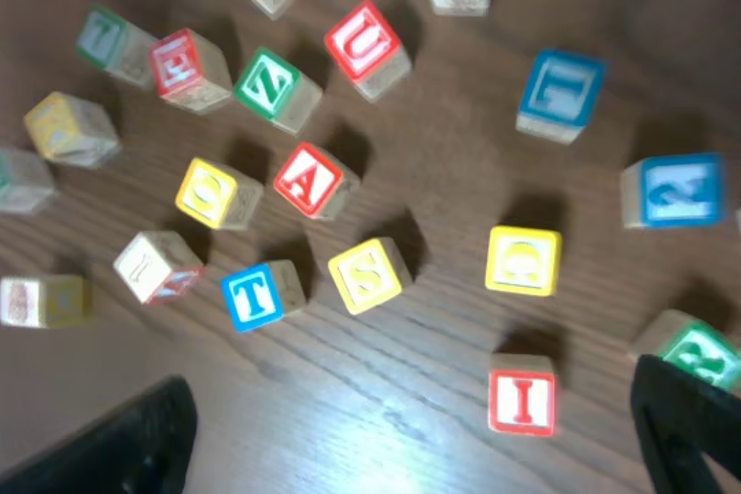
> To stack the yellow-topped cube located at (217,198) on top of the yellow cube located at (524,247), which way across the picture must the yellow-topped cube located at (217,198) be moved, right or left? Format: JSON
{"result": "right"}
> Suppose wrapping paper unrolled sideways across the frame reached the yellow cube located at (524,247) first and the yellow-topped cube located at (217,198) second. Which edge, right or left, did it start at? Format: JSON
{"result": "right"}
